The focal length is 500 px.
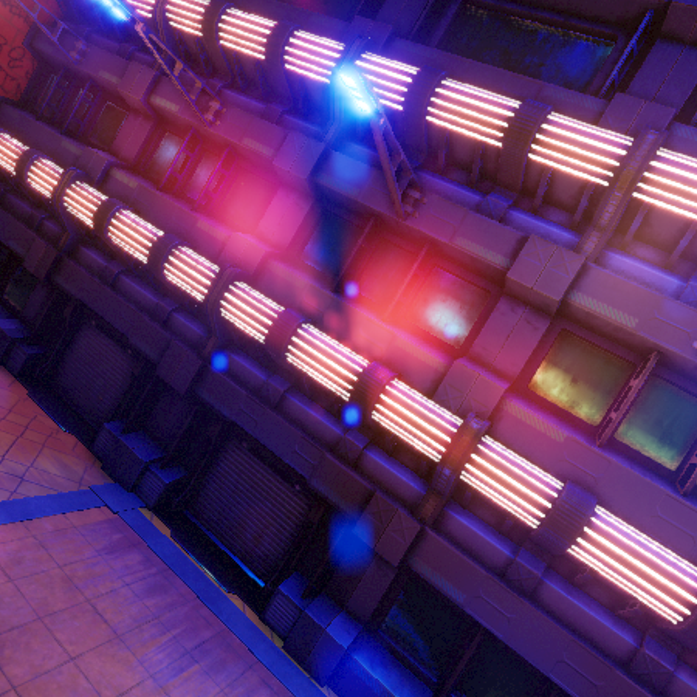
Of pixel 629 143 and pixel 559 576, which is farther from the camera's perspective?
pixel 559 576

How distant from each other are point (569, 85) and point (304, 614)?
32.6ft

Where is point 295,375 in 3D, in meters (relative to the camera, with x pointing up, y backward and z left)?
(-0.50, -9.20, 0.98)

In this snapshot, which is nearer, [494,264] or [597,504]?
[597,504]

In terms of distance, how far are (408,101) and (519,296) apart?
3730mm

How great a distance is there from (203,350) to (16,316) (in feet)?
20.9

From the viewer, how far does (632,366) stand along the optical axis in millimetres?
7563

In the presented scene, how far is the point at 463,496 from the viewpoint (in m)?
7.96

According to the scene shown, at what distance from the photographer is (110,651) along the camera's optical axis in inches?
251

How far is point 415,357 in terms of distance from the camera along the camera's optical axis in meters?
8.10

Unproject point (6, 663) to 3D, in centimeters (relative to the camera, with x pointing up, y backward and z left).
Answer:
(-349, -555, 378)

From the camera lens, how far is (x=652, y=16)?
7720 mm

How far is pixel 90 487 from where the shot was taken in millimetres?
9239

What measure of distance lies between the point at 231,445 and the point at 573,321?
6627mm

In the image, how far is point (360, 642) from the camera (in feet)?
26.5

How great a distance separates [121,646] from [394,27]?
1131cm

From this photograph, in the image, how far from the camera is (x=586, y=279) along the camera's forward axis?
7317 millimetres

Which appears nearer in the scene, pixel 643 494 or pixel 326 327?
pixel 643 494

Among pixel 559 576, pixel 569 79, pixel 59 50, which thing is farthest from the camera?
pixel 59 50

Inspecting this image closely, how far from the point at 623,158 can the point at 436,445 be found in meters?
4.78

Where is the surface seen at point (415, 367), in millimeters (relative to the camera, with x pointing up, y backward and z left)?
(-312, -8082, -1105)

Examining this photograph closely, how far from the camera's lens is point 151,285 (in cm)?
1102

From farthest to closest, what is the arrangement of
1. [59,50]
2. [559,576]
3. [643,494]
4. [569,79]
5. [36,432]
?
1. [59,50]
2. [36,432]
3. [569,79]
4. [559,576]
5. [643,494]
